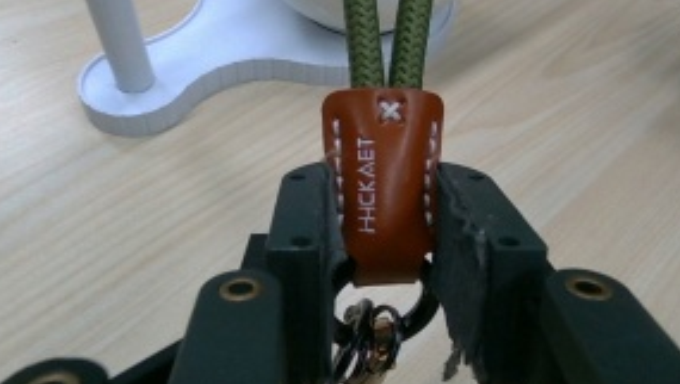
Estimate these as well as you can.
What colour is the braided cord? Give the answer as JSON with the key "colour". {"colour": "green"}
Please tell me whether the stand at (196, 63) or the surface at (196, 230) is farther from the camera. Reply in plain English. Looking at the stand at (196, 63) and the surface at (196, 230), the one further back is the stand at (196, 63).
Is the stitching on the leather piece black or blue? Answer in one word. White
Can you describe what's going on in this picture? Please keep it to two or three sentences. A dark gripper is holding a keychain with a stitched brown leather piece, a green braided cord and metal rings at the bottom. Behind it is a pale wood-grain surface with a white stand-like object on it.
